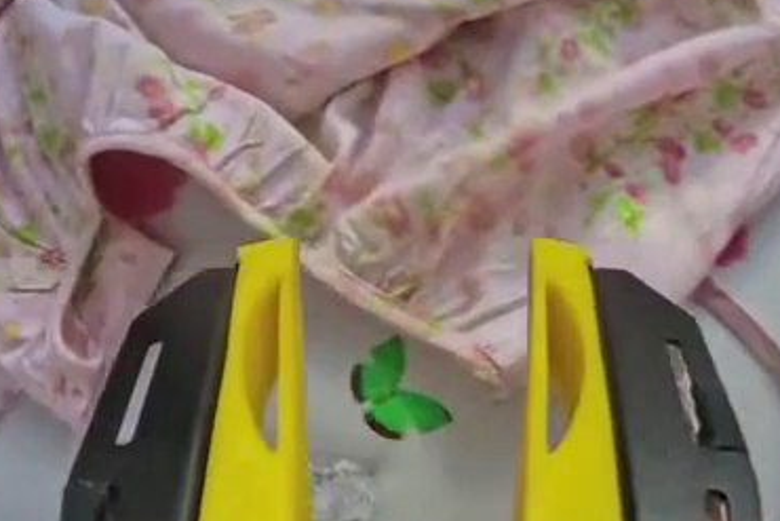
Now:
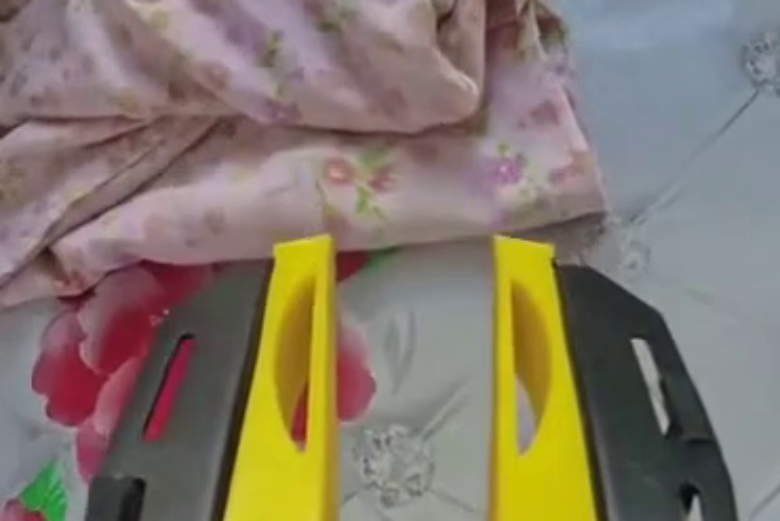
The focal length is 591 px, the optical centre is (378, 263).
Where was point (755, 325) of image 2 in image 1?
out of view
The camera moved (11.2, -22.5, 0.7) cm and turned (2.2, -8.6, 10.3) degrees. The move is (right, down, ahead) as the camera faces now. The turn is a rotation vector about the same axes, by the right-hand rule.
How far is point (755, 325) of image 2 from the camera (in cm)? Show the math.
In image 1: out of view, so can't triangulate
Depth by eye ≈ 22.0 cm
